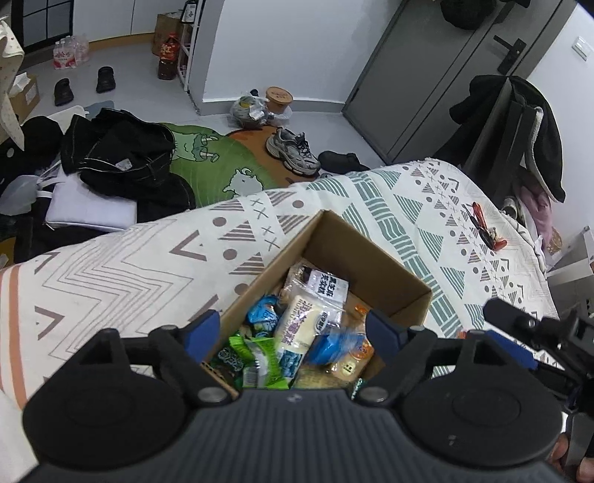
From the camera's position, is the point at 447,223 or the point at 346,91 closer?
the point at 447,223

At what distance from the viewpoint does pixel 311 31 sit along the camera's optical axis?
100.3 centimetres

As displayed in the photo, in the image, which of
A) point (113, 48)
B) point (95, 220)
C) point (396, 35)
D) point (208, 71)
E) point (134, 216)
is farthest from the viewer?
point (113, 48)

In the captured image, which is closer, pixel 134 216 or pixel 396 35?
pixel 134 216

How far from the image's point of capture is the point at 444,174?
0.626 m

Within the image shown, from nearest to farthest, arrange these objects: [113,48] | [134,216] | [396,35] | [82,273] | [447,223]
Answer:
1. [82,273]
2. [447,223]
3. [134,216]
4. [396,35]
5. [113,48]

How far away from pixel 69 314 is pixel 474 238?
729mm

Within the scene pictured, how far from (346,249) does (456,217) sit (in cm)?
39.1

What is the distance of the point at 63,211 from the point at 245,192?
62.6cm

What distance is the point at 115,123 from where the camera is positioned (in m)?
0.688

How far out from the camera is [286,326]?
10.22 inches

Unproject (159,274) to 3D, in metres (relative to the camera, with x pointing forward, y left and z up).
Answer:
(0.284, 0.149, -0.030)

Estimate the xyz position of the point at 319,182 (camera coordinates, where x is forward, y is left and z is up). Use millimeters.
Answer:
(452, -44, 108)

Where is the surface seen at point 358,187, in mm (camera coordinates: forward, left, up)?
(479, -117, 108)

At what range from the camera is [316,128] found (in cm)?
140.9

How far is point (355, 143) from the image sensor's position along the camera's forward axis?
1458 mm

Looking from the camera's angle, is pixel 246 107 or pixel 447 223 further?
pixel 246 107

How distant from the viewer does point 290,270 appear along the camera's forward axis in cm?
31.8

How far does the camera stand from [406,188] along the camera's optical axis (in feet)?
1.728

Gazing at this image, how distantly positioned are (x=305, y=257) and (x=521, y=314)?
266 mm

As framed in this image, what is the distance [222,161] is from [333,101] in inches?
35.13

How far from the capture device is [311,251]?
0.343 meters

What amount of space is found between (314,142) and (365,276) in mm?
1162
